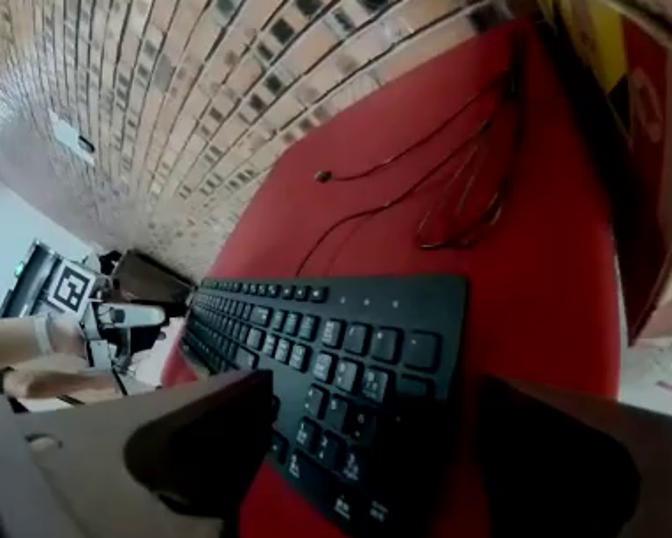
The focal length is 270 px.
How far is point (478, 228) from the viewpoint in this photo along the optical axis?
0.142 metres

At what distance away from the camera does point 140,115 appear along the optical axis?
69.3 cm

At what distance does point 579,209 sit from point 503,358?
0.086 meters

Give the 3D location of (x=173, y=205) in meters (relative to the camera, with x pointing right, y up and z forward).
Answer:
(-0.836, 0.308, 1.254)

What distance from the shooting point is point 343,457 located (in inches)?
4.28

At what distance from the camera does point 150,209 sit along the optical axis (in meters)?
1.426

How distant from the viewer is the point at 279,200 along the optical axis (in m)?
0.447

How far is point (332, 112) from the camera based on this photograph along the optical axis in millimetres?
514

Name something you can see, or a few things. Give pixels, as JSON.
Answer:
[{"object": "thin dark cable", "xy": [455, 168]}]

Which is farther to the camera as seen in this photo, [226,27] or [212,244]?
[212,244]

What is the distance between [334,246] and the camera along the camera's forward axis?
247 millimetres

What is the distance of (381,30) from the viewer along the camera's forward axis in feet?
1.080

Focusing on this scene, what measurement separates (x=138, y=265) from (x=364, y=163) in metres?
3.405

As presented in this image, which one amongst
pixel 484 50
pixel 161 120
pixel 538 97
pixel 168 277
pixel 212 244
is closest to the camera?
pixel 538 97

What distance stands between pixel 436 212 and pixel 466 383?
113 mm

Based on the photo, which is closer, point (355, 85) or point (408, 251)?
point (408, 251)

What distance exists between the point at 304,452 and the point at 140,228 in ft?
7.817

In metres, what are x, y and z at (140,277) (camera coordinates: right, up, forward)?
(-2.263, -0.135, 2.788)
